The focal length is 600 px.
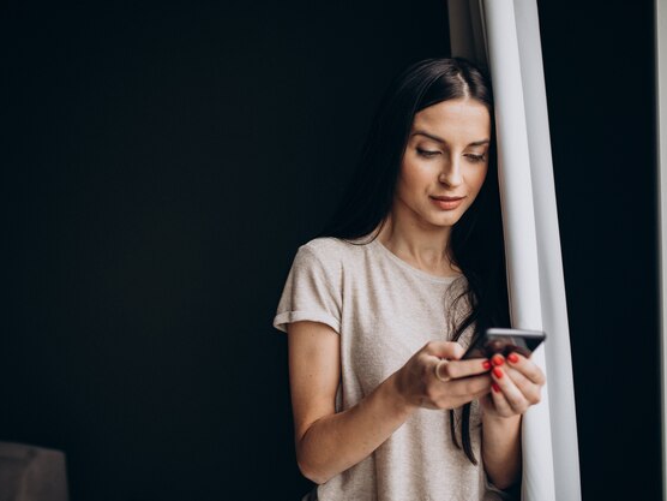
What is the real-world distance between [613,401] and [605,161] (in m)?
0.41

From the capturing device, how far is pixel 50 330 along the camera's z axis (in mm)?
1679

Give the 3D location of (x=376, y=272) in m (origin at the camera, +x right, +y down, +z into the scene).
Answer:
(0.08, 0.04, 1.12)

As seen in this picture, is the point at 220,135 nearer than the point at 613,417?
No

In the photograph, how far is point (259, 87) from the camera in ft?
4.99

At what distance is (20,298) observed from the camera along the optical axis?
169 cm

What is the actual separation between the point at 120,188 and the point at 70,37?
0.43 metres

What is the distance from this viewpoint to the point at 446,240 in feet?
3.86

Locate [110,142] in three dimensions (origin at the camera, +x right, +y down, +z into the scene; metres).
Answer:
(-0.60, -0.29, 1.61)

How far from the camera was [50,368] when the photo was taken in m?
1.69

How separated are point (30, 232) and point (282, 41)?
0.88m

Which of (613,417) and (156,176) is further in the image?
(156,176)

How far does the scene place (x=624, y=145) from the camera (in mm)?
993

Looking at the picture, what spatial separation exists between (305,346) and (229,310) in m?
0.55

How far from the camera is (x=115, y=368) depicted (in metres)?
1.65

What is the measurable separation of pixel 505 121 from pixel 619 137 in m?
0.21

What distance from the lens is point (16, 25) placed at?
64.7 inches

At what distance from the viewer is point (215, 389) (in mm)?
1589

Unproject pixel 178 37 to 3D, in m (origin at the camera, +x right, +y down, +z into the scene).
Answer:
(-0.40, -0.55, 1.55)

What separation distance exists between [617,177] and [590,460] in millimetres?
514

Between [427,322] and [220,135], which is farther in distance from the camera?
[220,135]
